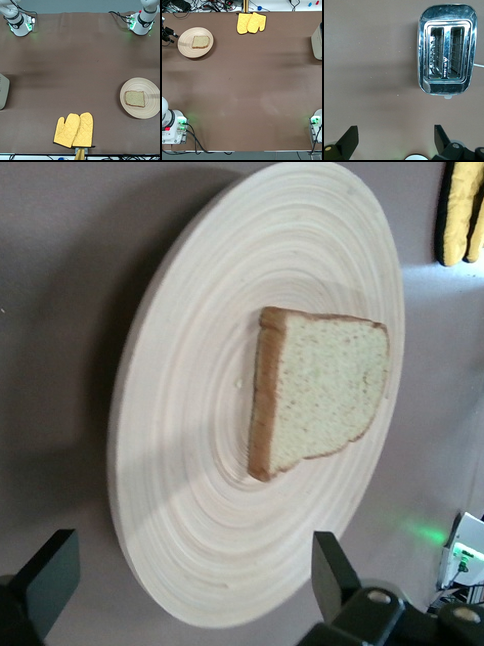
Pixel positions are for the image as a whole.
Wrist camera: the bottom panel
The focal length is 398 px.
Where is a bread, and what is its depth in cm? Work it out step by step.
Position in the image: (319, 401)
Edge pixels: (313, 458), (326, 314)
Apparent size = √((326 - 313)² + (458 - 314)²) = 145 px
True size ≈ 10.9 cm
Distance from the camera = focal length × true size / apparent size = 398 × 10.9 / 145 = 29.9 cm
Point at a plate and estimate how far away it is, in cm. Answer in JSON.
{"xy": [195, 462], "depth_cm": 24.1}
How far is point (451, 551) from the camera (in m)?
1.050
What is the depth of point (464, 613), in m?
0.096
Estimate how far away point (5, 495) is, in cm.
17.5
